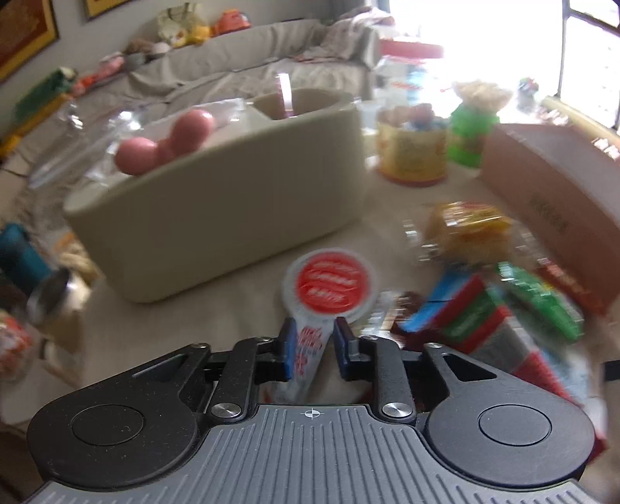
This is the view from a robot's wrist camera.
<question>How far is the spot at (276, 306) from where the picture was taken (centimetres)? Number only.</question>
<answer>20.3</answer>
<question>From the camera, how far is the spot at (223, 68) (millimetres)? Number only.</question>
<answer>1476</answer>
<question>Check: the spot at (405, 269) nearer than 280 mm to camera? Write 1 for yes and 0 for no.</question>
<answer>1</answer>
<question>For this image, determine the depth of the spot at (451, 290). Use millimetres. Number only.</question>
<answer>169</answer>
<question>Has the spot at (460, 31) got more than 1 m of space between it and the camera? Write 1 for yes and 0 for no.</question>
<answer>1</answer>
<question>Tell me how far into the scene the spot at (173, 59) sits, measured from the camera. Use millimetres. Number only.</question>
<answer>1308</answer>
